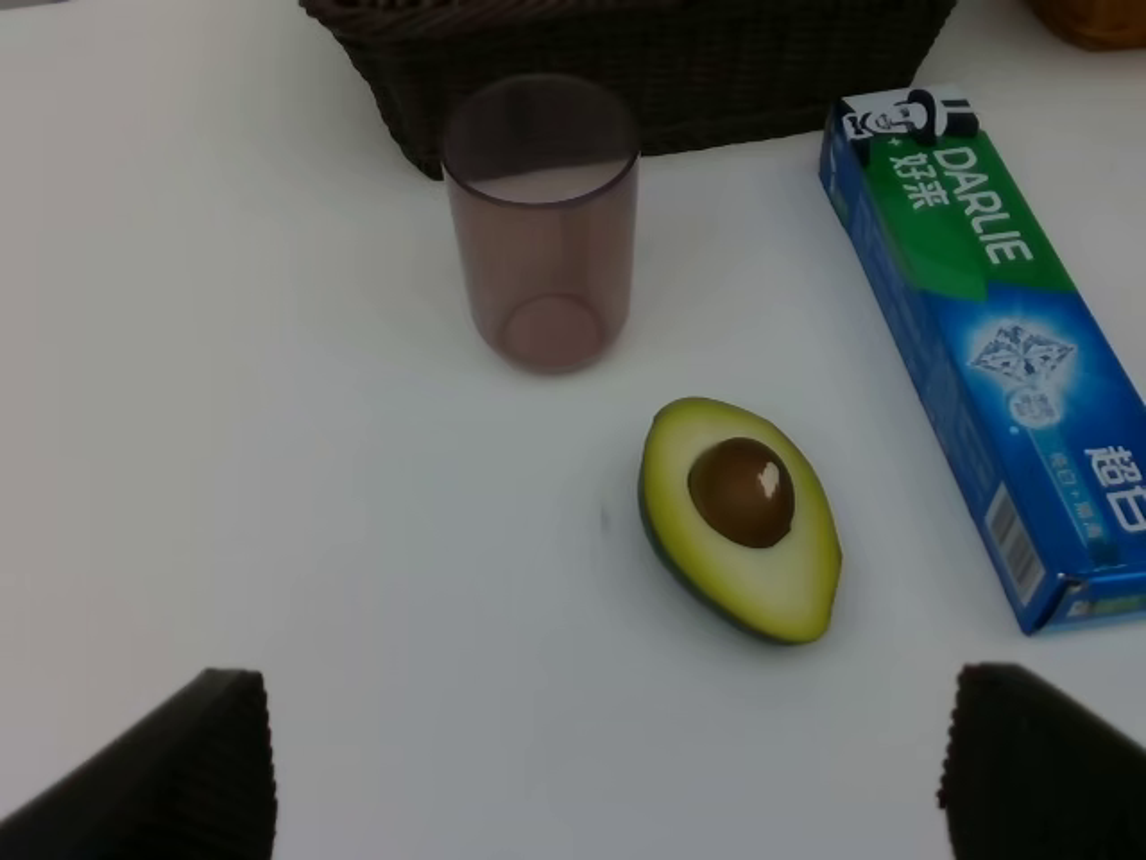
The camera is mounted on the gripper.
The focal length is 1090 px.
> If the avocado stays put and the mauve cup is nudged sideways toward it, is the mauve cup nudged right or left?
right
> If the arm must grab whichever item is horizontally nearer the left edge of the image, which does it take, the mauve cup or the avocado?
the mauve cup
> The blue-green toothpaste box seen at column 1032, row 404 sits toward which compass direction, east or west, if this photo was taken with the camera level and looking north?
east
> Is the blue-green toothpaste box seen at column 1032, row 404 closer to the image's right edge than to its left edge?
yes
